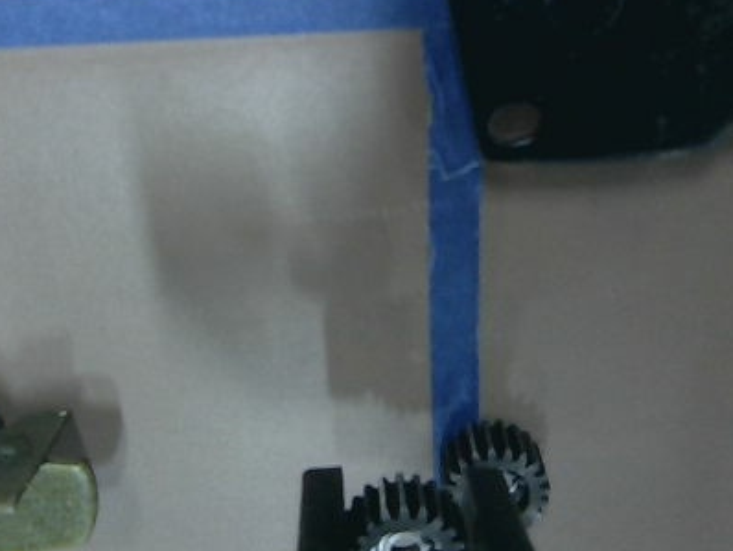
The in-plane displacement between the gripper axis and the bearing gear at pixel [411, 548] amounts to 0.1 cm right and 0.3 cm down.
